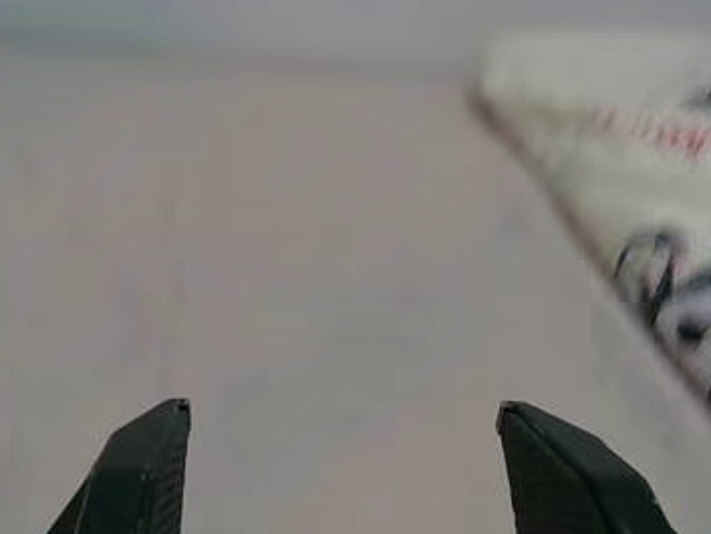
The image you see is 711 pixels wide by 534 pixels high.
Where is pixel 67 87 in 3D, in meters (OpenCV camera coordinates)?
(-0.270, -0.168, 0.755)

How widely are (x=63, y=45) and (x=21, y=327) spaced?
49.9cm

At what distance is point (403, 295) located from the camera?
1.693 feet

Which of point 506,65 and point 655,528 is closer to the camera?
point 655,528

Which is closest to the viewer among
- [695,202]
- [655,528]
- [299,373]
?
[655,528]

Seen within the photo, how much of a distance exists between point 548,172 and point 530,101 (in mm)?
96

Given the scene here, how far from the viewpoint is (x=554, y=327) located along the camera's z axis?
1.658 ft

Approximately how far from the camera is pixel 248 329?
1.515 ft

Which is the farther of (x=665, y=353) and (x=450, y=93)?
(x=450, y=93)

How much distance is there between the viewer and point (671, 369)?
481 mm

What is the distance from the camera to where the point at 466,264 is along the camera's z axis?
0.559 m

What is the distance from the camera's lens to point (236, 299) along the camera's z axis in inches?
19.15

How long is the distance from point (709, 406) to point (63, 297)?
0.362 meters

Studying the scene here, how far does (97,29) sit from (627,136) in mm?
530

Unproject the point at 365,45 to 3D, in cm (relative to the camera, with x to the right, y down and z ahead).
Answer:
(0.8, -23.2, 88.6)

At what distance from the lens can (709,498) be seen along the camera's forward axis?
0.398m

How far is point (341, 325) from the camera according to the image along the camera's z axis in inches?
18.82

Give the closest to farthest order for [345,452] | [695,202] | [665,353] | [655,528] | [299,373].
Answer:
[655,528] < [345,452] < [299,373] < [665,353] < [695,202]

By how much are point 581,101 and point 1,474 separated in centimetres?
56.2

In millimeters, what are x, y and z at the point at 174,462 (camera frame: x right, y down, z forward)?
(-21, 23, 93)

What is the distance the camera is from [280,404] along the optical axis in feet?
1.346

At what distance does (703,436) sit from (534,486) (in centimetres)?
37.4

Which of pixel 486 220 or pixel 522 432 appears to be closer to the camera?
pixel 522 432
